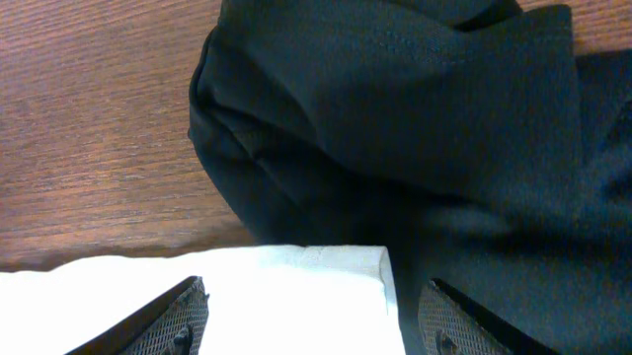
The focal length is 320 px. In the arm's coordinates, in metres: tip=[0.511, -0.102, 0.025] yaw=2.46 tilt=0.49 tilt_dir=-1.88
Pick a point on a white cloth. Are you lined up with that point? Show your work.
White cloth: at (301, 300)
Going straight down, the gripper lands at: (321, 278)
Error right in the picture ≈ -0.007 m
Error up in the picture ≈ -0.010 m
Picture right, in the arm's axes = (cos(yaw), sin(yaw)) = (cos(2.46), sin(2.46)) = (-0.777, 0.630)
Picture up, in the arm's axes = (-sin(yaw), cos(yaw)) = (-0.630, -0.777)
Move = error right × picture right + error up × picture up = -0.007 × (-0.777, 0.630) + (-0.010) × (-0.630, -0.777) = (0.012, 0.003) m
Target = tip + move = (0.511, -0.102) + (0.012, 0.003) = (0.523, -0.099) m
Distance to move = √(0.012² + 0.003²) = 0.012 m
Lined up (within 0.02 m)? 0.012 < 0.02, so yes
